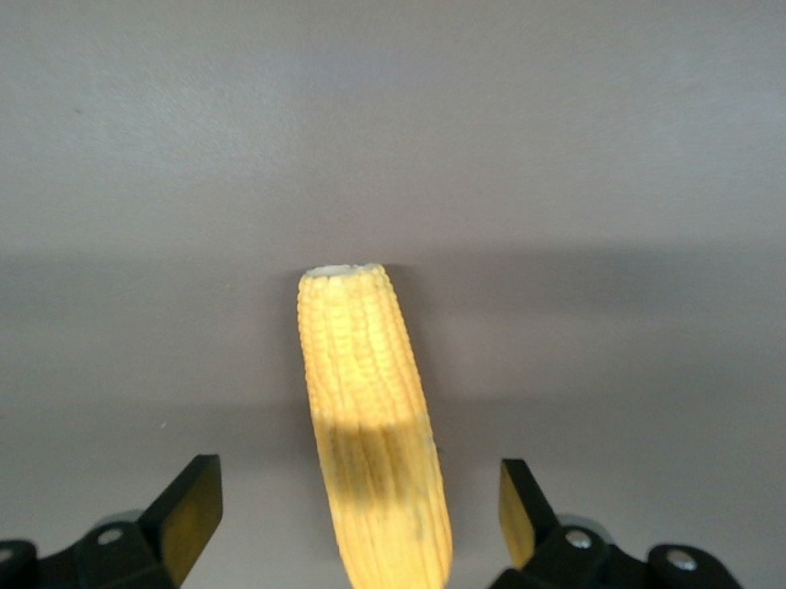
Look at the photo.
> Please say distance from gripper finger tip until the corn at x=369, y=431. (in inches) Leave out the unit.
0.8
